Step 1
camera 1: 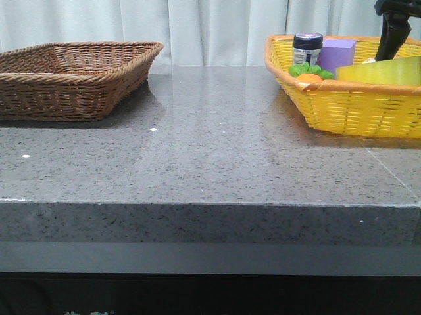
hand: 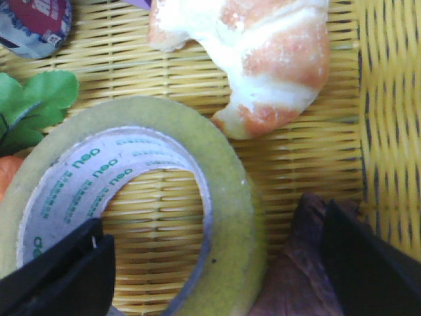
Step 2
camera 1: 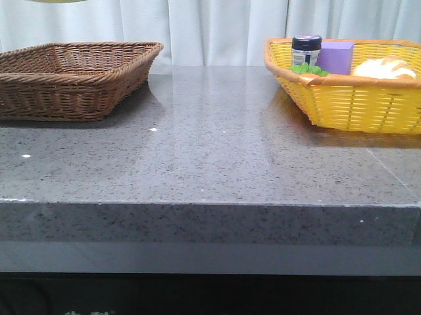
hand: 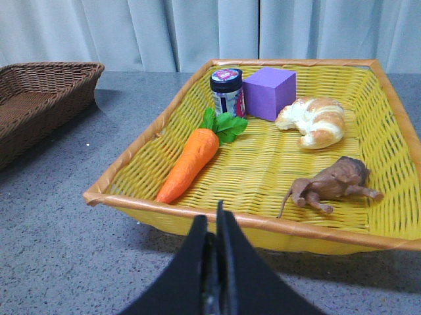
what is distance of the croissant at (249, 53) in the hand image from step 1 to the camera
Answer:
about 0.152 m
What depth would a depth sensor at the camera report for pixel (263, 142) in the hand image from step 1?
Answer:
about 0.184 m
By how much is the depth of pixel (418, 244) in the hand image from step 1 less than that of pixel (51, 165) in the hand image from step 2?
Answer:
0.324 m
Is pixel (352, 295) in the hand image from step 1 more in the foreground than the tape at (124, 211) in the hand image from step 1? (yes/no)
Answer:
yes
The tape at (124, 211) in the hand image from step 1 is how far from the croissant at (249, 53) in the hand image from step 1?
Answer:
about 0.111 m
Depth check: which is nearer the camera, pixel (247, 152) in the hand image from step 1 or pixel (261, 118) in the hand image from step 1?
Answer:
pixel (261, 118) in the hand image from step 1
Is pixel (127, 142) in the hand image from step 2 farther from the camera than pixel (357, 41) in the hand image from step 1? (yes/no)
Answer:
yes
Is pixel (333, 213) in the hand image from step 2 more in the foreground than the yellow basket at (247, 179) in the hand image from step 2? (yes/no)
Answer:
yes
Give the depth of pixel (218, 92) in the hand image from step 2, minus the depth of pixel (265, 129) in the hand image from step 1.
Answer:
0.312 m
